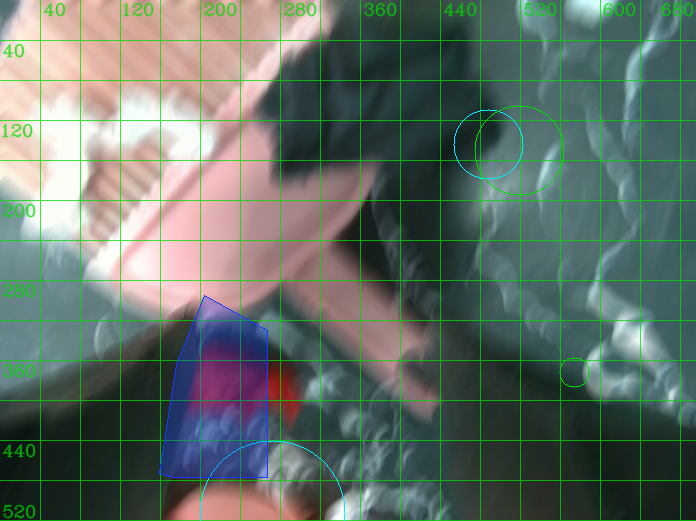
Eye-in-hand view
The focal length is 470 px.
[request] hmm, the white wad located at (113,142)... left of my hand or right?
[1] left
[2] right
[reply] 1
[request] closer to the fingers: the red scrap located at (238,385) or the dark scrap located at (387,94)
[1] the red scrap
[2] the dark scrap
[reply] 1
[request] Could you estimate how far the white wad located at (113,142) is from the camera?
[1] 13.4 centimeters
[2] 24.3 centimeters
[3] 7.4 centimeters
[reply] 1
